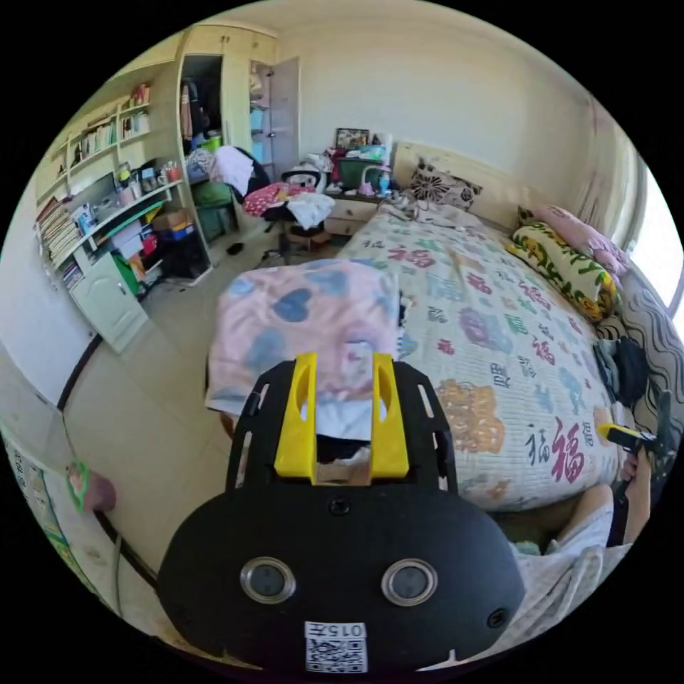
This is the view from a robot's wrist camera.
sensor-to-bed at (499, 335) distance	57.9 cm
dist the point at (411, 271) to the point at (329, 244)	150.8 cm
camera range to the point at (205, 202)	144.1 cm
